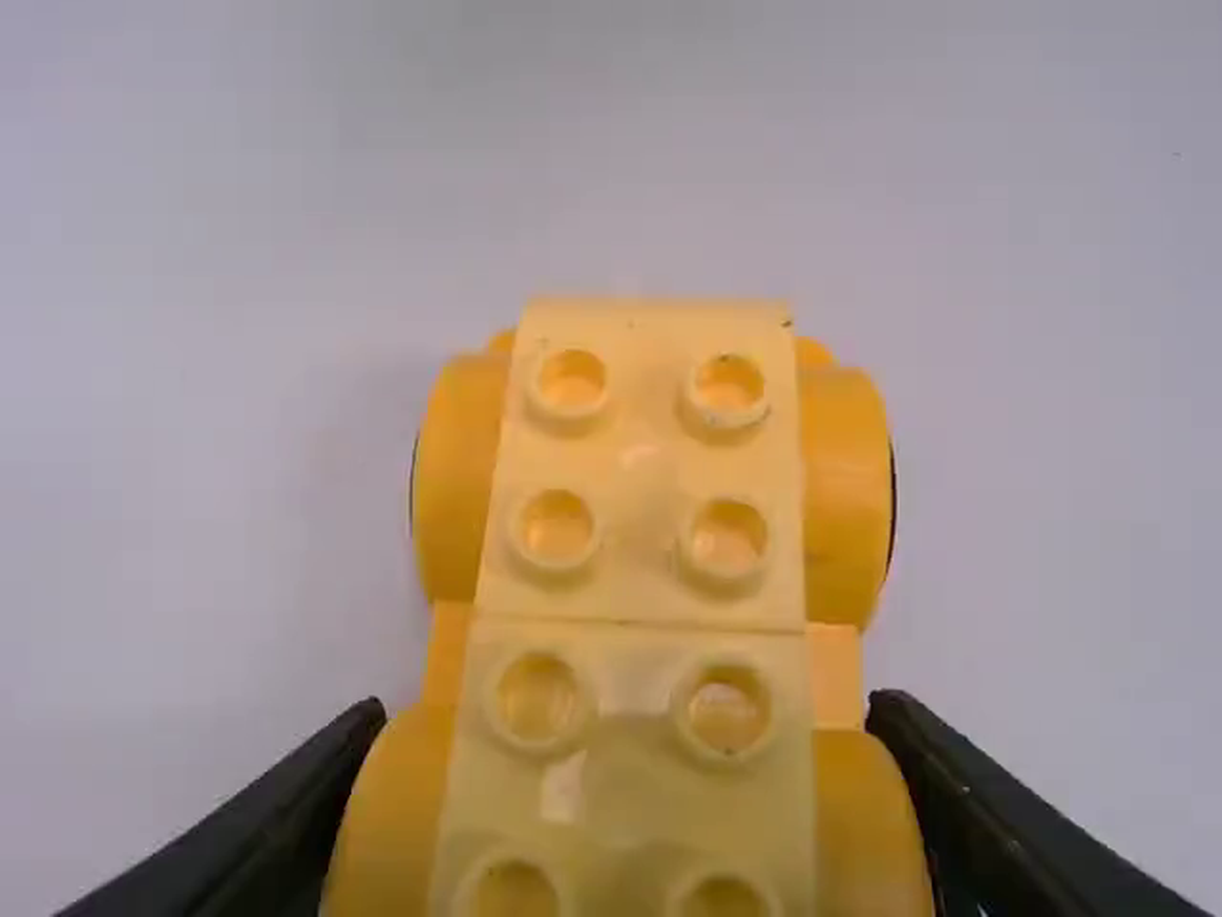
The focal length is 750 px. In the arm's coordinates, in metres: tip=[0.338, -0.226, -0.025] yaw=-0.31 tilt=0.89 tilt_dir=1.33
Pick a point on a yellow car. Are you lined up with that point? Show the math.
Yellow car: at (642, 478)
Going straight down, the gripper lands at: (631, 736)
Error right in the picture ≈ 0.003 m
Error up in the picture ≈ 0.022 m
Picture right, in the arm's axes = (cos(yaw), sin(yaw)) = (cos(-0.31), sin(-0.31)) = (0.952, -0.305)
Picture up, in the arm's axes = (-sin(yaw), cos(yaw)) = (0.305, 0.952)
Move = error right × picture right + error up × picture up = 0.003 × (0.952, -0.305) + 0.022 × (0.305, 0.952) = (0.010, 0.020) m
Goal = tip + move = (0.338, -0.226) + (0.010, 0.020) = (0.348, -0.206) m
Distance to move = √(0.010² + 0.020²) = 0.022 m
Lined up (within 0.02 m)? 0.022 ≥ 0.02, so no
